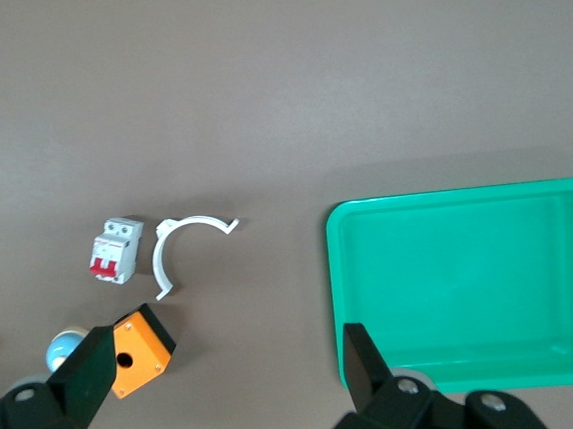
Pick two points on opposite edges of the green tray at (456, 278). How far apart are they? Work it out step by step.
Real size: about 26.7 cm
Edge pixels: (448, 191), (462, 390)
Apparent size = sqrt((462 - 448)^2 + (390 - 191)^2) = 199 px
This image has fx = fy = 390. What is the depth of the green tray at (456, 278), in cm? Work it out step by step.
Depth = focal length * real size / apparent size = 390 * 26.7 / 199 = 52.3 cm
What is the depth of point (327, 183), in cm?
51.0
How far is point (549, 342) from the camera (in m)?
0.514
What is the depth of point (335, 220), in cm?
48.6
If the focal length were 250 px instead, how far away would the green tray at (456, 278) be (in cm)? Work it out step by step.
Depth = focal length * real size / apparent size = 250 * 26.7 / 199 = 33.5 cm
